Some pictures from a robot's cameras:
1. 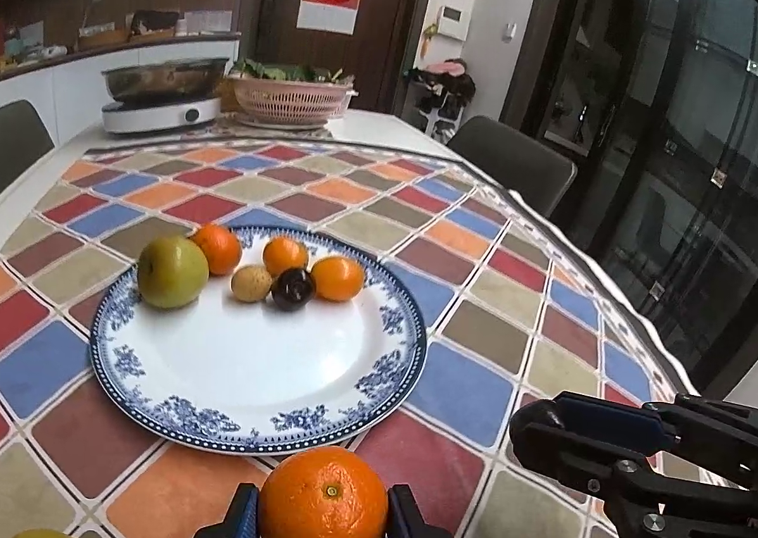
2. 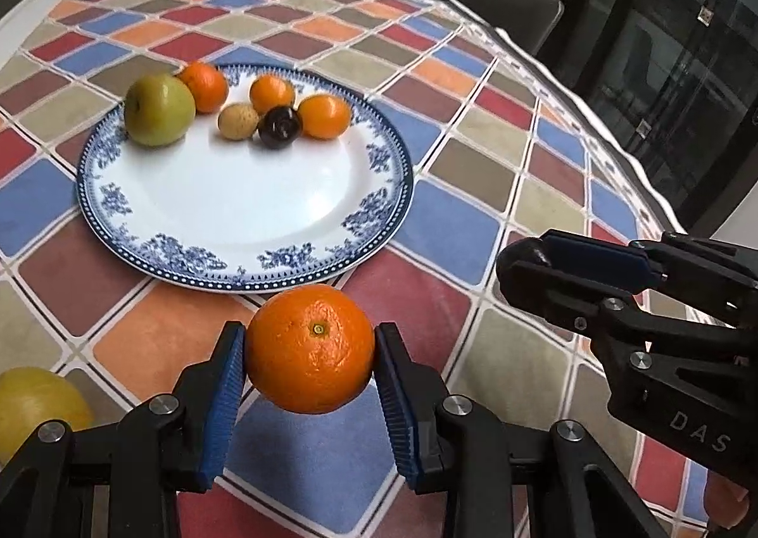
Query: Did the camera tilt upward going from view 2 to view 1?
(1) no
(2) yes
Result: (2)
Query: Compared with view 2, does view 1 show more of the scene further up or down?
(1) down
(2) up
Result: (2)
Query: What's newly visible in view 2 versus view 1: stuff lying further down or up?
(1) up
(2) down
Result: (2)
